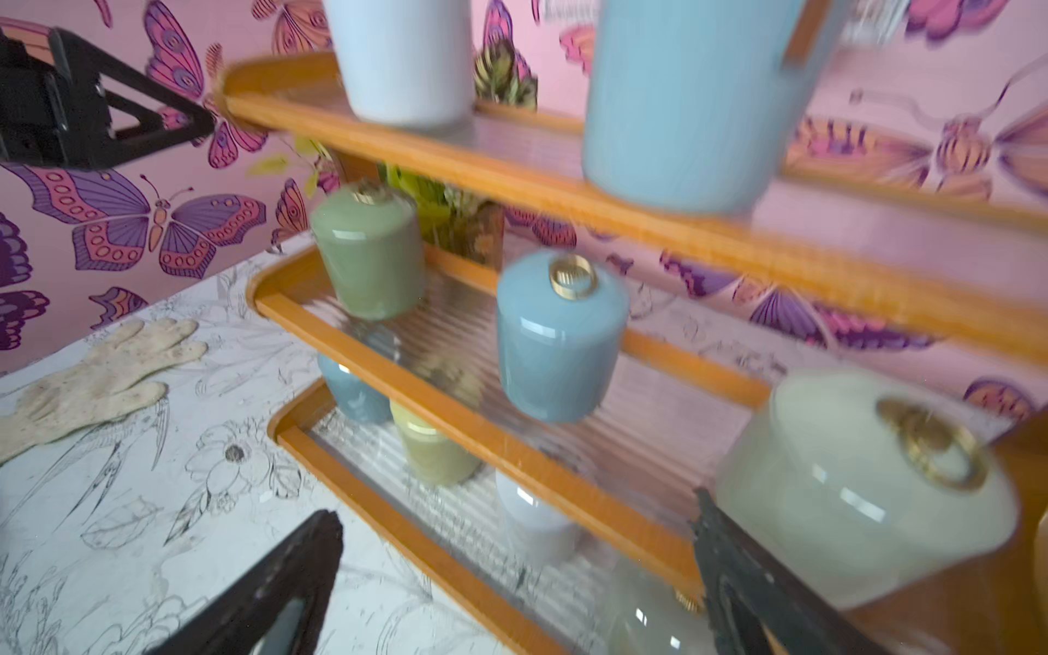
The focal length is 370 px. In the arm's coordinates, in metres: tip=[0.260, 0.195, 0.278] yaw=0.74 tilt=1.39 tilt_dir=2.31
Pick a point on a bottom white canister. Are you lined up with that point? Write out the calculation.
Bottom white canister: at (533, 522)
Spot straight below the gripper: below the picture
Error right in the picture ~ 0.014 m
Error up in the picture ~ 0.079 m
Picture right, in the arm's axes = (cos(yaw), sin(yaw)) = (cos(0.74), sin(0.74)) = (0.738, 0.674)
Picture up, in the arm's axes = (-sin(yaw), cos(yaw)) = (-0.674, 0.738)
Move = error right * picture right + error up * picture up = 0.014 * (0.738, 0.674) + 0.079 * (-0.674, 0.738) = (-0.043, 0.068) m
Goal = tip + move = (0.260, 0.195) + (-0.043, 0.068) = (0.217, 0.263) m
Distance to move = sqrt((-0.043)**2 + 0.068**2) = 0.080 m
Lined up (within 0.02 m)? 0.080 >= 0.02, so no
